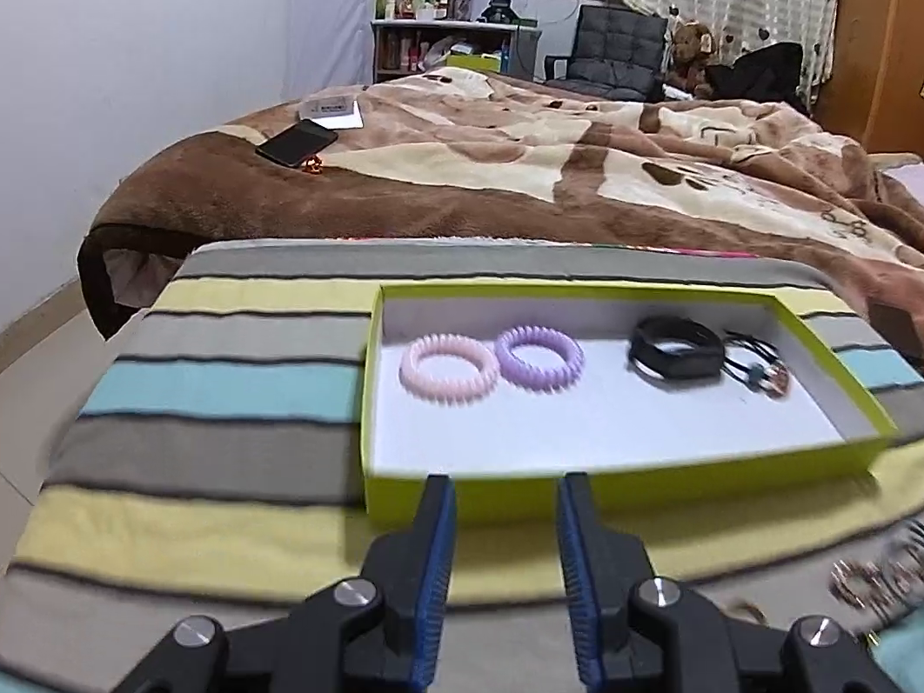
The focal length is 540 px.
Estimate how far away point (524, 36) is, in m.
2.245
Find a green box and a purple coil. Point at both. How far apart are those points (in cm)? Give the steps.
Green box: at (624, 428), depth: about 27.1 cm
Purple coil: at (518, 372), depth: about 29.3 cm
Offset across the image: about 6.2 cm
Depth offset = 29.3 - 27.1 = 2.2 cm
Total distance = sqrt(offset across the image^2 + depth offset^2) = sqrt(6.2^2 + 2.2^2) = 6.6 cm
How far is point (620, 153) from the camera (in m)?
0.913
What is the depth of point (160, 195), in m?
0.623
